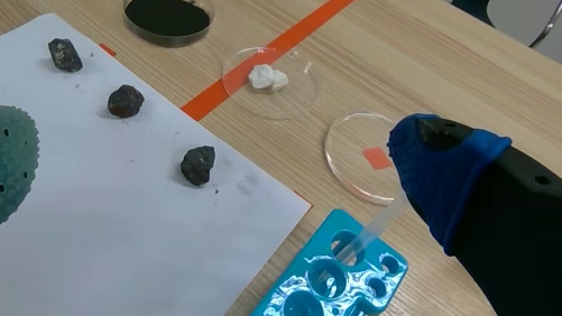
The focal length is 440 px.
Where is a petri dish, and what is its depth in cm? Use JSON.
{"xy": [287, 103], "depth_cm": 39.9}
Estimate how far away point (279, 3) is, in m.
0.49
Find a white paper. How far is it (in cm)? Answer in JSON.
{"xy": [118, 265], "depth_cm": 27.8}
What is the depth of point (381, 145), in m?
0.39
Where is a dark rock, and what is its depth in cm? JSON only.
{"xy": [195, 167], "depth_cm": 31.8}
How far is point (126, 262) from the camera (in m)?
0.28
